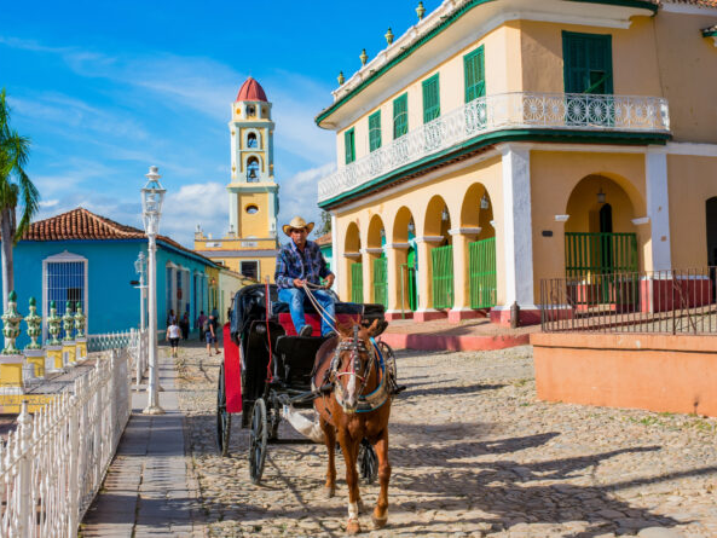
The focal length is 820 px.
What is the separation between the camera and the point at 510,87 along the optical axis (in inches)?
734

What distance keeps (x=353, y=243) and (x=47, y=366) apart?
1286 cm

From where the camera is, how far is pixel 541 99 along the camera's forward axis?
60.1 ft

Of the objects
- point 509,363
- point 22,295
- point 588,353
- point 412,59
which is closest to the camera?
point 588,353

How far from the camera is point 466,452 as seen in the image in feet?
27.0

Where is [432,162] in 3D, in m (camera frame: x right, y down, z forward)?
(1.88, -2.71, 21.01)

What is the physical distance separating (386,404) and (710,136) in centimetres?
1725

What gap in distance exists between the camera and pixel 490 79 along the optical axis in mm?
19379

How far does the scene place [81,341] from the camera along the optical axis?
2281 centimetres

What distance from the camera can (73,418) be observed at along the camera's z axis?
5257mm

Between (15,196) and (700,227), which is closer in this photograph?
(700,227)

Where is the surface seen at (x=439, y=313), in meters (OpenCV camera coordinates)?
(2.20, 1.22, 22.42)

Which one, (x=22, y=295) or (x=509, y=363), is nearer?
(x=509, y=363)

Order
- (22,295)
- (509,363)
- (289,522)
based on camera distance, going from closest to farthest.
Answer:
(289,522), (509,363), (22,295)

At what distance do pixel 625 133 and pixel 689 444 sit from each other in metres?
12.4

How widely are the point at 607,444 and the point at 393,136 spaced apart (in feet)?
58.6

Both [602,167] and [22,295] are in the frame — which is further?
[22,295]

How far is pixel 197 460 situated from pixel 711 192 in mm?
15943

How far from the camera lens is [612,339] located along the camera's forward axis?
9.56 meters

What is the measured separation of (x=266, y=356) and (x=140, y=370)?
11.3 metres

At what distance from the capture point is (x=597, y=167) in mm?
19031

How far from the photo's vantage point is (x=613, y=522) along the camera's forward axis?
5.61m

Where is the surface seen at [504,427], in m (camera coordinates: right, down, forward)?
(1.66, 1.79, 9.35)
